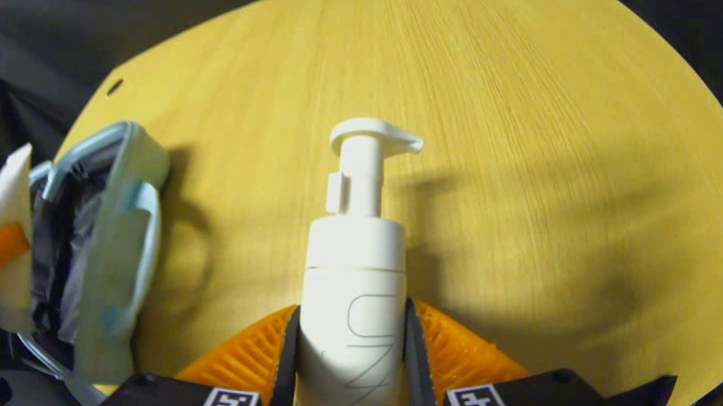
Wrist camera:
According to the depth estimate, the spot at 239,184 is 29.5 cm from the camera.
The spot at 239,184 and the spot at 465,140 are 21.3 cm apart.
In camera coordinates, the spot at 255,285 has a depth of 24.2 cm.
